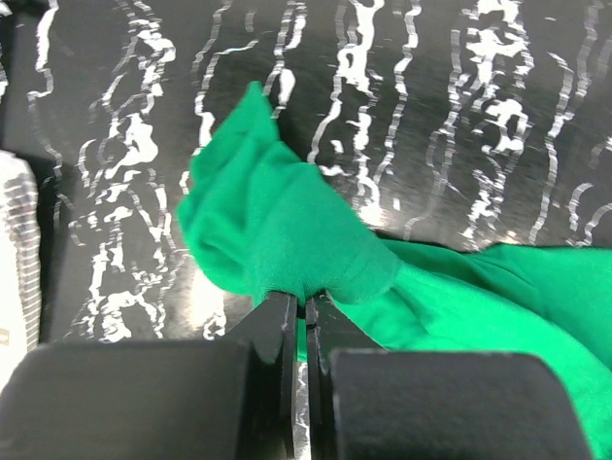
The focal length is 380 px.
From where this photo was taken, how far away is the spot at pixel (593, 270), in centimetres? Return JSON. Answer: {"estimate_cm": 31.7}
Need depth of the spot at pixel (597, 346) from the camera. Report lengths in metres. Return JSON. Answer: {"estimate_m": 0.322}
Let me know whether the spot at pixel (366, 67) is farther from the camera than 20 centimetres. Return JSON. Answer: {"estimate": true}
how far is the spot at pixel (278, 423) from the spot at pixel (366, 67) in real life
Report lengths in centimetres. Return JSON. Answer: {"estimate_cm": 29.9}
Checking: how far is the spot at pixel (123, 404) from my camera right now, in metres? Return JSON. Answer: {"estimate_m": 0.031}
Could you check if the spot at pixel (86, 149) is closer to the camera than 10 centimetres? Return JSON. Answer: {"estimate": false}
